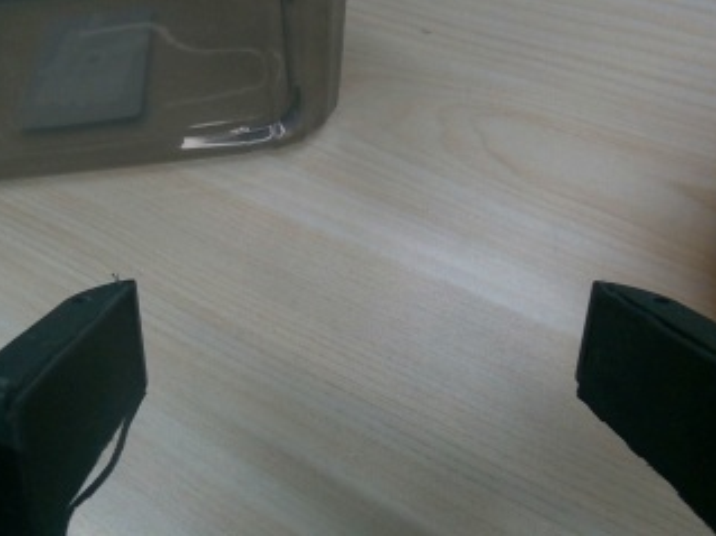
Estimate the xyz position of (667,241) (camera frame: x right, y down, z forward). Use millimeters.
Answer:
(98, -9, 163)

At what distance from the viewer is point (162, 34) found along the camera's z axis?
0.210 metres

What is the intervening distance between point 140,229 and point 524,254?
0.418ft

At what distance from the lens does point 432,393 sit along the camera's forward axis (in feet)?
0.453

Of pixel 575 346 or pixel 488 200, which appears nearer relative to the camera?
pixel 575 346

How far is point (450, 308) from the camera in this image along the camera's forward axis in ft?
0.494

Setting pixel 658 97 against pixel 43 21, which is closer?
pixel 658 97

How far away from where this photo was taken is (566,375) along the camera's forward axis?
0.142 metres

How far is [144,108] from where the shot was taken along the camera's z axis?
187 mm

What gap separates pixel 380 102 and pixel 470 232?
2.59 inches

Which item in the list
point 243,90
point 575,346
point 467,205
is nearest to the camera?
point 575,346

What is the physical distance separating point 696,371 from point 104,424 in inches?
3.30

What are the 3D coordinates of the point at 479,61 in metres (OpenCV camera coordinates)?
(0.049, -0.084, 0.202)

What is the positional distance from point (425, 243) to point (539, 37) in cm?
11.5

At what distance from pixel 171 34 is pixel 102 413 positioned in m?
0.193

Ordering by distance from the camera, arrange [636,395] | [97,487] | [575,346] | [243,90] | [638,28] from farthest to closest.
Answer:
1. [638,28]
2. [243,90]
3. [575,346]
4. [97,487]
5. [636,395]

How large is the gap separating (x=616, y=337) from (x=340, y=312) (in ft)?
0.267

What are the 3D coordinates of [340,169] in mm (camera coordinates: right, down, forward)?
(-7, -35, 175)

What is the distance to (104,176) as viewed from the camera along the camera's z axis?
17.2 centimetres

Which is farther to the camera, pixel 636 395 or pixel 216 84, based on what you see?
pixel 216 84

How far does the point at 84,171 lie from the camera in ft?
0.567

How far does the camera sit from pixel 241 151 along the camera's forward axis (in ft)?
0.584

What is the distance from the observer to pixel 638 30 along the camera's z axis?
21.3cm
